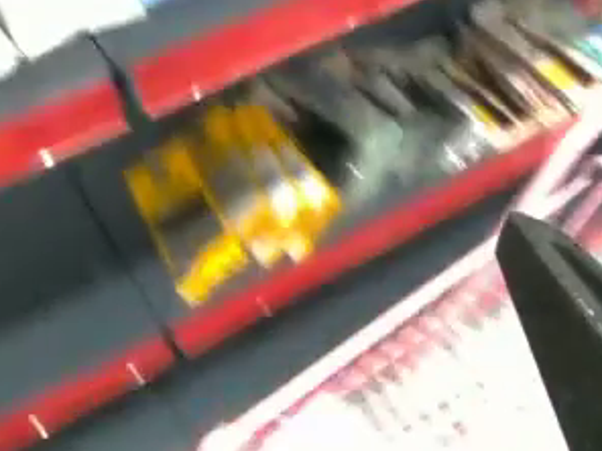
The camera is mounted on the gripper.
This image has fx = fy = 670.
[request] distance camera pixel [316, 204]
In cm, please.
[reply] 85.1 cm
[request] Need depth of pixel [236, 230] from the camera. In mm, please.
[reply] 836 mm
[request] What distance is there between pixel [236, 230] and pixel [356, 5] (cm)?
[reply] 35.1 cm
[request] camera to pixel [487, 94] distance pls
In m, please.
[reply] 1.020 m
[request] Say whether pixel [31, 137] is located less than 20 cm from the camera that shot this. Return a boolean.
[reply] false
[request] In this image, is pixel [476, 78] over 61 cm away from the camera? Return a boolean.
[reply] true
